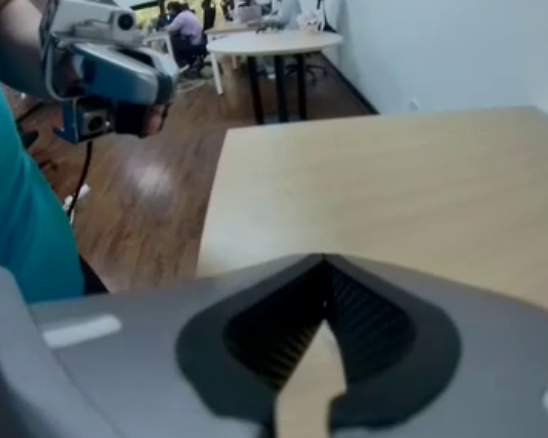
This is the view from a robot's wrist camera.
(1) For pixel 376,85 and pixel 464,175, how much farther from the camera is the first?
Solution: ~133.7 cm.
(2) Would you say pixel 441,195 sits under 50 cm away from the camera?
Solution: Yes.
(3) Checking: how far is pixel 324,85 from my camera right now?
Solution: ~248.9 cm.
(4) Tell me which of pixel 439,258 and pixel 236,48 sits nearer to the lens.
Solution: Pixel 439,258.
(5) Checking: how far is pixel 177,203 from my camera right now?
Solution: ~147.1 cm.
